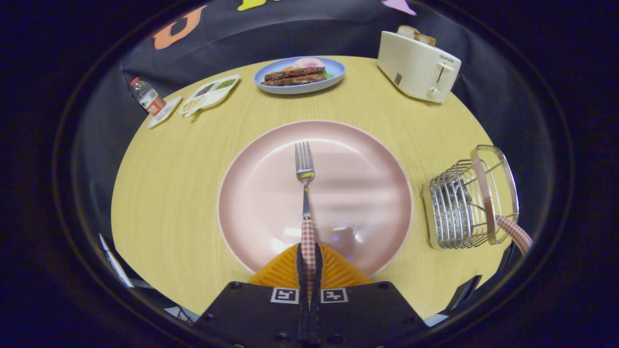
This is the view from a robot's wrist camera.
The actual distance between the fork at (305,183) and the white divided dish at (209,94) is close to 35.7 cm.
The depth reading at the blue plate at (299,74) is 25.5 cm.
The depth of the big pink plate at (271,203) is 16.8 cm.
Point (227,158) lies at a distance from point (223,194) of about 7.7 cm.
